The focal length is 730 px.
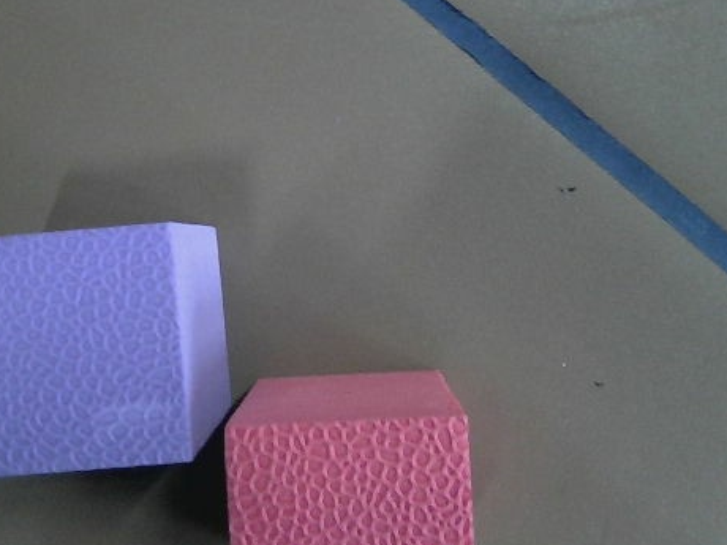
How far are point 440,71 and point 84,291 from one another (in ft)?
0.434

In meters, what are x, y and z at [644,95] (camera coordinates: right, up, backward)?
(0.091, 0.058, -0.241)

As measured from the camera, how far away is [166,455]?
18.4cm

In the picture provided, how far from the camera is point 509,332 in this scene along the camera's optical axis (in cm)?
24.4

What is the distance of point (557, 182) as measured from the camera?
242 mm

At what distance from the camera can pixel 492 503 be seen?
24.6 centimetres

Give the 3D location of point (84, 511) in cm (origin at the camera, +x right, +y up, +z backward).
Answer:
(-9.4, -8.1, -24.4)

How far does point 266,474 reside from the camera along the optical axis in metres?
0.183

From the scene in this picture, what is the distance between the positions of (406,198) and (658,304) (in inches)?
3.52

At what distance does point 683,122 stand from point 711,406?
0.094 m

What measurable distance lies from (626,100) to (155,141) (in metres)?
0.155

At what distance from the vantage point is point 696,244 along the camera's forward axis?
243 millimetres

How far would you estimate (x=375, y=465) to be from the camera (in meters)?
0.184

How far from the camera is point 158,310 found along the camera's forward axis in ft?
0.601

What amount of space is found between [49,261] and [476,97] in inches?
5.56

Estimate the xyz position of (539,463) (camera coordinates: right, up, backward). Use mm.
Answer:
(58, -63, -245)

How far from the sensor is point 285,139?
240 mm

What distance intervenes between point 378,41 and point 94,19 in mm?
95
